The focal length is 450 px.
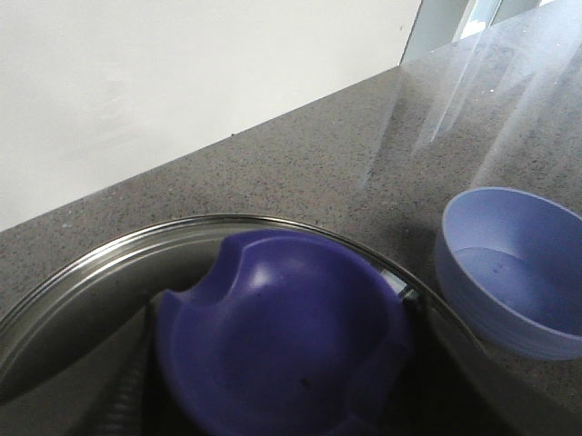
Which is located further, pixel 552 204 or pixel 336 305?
pixel 552 204

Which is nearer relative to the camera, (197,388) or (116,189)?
(197,388)

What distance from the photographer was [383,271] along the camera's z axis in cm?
18.6

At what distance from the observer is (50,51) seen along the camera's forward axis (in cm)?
29.6

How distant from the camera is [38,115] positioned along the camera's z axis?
0.314m

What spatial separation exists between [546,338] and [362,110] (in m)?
0.376

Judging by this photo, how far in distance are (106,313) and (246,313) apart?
0.083 metres

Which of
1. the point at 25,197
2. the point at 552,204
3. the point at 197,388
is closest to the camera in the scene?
the point at 197,388

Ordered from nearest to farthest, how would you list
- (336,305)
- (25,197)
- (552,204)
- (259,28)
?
1. (336,305)
2. (25,197)
3. (552,204)
4. (259,28)

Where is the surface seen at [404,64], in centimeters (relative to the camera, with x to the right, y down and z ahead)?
(18.1, -21.7, 72.2)

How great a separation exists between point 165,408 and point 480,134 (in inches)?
23.13

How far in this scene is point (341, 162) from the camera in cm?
49.5

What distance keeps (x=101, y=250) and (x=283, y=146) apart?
13.48 inches

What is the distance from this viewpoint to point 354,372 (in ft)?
0.331

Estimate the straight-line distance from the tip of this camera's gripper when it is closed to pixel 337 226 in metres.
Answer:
0.306

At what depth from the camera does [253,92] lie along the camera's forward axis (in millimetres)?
481

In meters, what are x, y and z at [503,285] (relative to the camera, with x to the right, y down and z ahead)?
(0.177, 0.072, 0.378)

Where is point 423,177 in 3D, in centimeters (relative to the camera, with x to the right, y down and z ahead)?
(14.7, -2.5, 50.1)

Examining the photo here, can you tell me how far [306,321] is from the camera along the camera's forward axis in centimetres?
11.1

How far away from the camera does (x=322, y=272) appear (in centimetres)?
11.9

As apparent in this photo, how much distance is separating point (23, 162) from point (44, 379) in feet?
0.742

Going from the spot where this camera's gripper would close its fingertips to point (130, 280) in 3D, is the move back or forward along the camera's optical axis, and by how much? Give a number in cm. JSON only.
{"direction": "forward", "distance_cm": 5.8}

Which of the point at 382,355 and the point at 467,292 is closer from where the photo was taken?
the point at 382,355

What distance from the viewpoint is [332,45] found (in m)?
0.546

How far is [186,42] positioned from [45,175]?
0.154 meters

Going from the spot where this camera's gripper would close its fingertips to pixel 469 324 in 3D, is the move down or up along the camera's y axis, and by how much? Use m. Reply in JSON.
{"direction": "down", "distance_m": 0.056}

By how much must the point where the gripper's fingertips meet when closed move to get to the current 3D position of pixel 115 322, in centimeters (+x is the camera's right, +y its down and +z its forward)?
(-6.5, 1.3, 5.1)
